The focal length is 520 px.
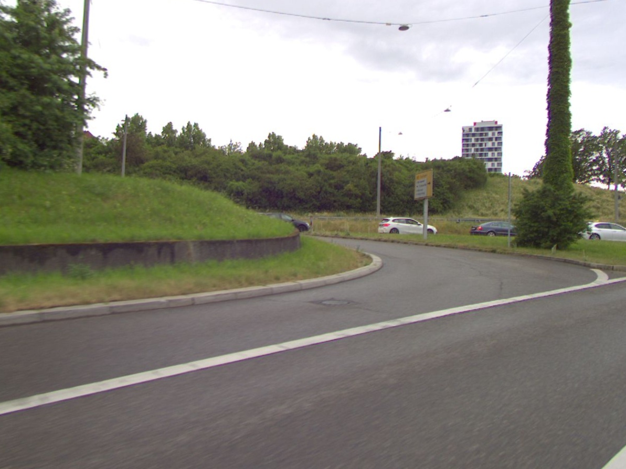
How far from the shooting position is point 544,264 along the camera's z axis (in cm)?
1856

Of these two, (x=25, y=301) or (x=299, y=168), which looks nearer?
(x=25, y=301)

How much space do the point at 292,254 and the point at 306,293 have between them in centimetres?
402

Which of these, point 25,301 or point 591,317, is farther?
point 591,317

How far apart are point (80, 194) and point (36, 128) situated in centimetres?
300

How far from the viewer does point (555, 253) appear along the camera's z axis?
22385mm

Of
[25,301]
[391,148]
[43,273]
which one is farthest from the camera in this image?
[391,148]

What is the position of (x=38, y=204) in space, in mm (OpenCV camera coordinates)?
(-6389, -658, 11352)

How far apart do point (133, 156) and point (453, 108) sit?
127 ft

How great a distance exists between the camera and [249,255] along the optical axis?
13.1m

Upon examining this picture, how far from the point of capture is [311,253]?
15.4m

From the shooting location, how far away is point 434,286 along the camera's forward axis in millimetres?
11775

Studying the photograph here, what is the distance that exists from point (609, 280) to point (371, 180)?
51799 mm

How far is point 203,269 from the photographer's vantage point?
10.4m

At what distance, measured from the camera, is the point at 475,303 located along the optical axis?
967 centimetres

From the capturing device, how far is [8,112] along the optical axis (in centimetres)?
1293

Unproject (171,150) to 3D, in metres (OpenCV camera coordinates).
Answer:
(-18.81, -10.85, 67.33)

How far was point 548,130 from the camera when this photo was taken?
87.2ft

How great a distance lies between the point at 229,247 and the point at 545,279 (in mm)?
8014

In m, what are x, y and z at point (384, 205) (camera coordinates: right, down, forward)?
(8.40, -3.42, 64.73)

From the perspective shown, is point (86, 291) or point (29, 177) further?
point (29, 177)

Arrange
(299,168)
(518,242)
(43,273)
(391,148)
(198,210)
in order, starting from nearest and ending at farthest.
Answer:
(43,273), (198,210), (518,242), (299,168), (391,148)

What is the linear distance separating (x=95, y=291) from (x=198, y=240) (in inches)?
153
